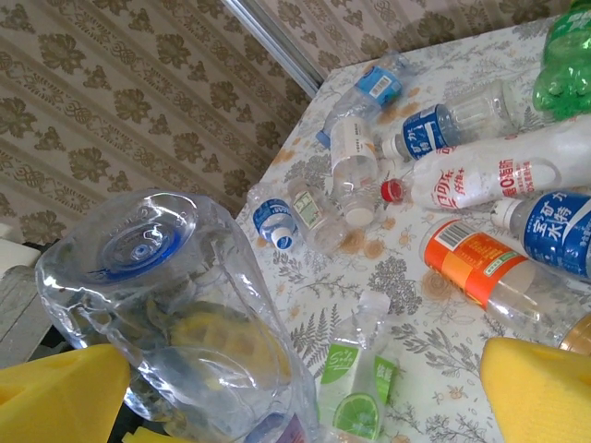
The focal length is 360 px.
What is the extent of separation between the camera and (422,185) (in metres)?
0.428

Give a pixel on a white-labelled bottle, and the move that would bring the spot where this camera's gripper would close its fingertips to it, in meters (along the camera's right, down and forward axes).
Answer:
(479,176), offset (0.187, -0.082, 0.278)

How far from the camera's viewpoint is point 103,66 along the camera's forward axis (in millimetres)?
662

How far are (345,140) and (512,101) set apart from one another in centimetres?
21.4

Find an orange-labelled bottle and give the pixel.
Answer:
(476, 263)

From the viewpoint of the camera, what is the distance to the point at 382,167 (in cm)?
54.6

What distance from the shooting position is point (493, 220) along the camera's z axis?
1.115 feet

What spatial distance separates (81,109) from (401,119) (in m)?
0.568

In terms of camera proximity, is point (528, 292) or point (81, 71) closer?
point (528, 292)

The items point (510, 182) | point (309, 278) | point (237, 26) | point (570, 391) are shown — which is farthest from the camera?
point (237, 26)

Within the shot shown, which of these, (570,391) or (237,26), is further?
(237,26)

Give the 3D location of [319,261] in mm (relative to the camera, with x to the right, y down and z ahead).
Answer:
(31, 60, 536)

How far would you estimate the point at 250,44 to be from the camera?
32.09 inches

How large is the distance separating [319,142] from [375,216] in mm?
266

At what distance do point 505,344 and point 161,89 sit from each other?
0.776m

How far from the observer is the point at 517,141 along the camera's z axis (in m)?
0.360

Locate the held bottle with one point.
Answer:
[175,315]

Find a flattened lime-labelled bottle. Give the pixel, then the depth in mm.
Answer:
(355, 388), 329 mm

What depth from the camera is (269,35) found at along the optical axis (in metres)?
0.806

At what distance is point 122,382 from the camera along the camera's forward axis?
0.307 feet

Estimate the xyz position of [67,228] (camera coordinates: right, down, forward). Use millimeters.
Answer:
(-433, 13, 671)
